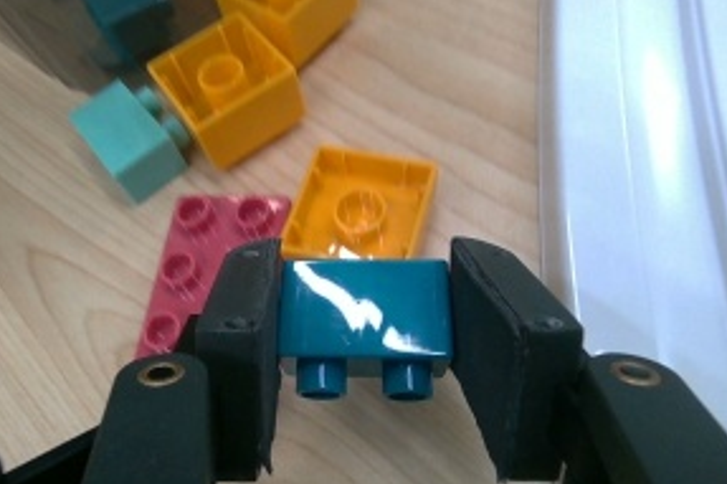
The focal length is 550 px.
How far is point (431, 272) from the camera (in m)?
0.095
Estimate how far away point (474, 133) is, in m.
0.154
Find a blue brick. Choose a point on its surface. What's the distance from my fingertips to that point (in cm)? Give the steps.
Where the fingertips would meet: at (363, 282), depth ~ 11.2 cm
Blue brick: at (363, 307), depth ~ 9.2 cm
Forward = object depth - fingertip depth = 9.2 - 11.2 = -2.0 cm
Right of the fingertips ~ -0.2 cm
Down from the fingertips ~ 0.3 cm
Straight-line distance = sqrt(forward**2 + right**2 + down**2) = sqrt((-2.0)**2 + (-0.2)**2 + 0.3**2) = 2.0 cm
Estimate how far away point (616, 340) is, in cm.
11.3
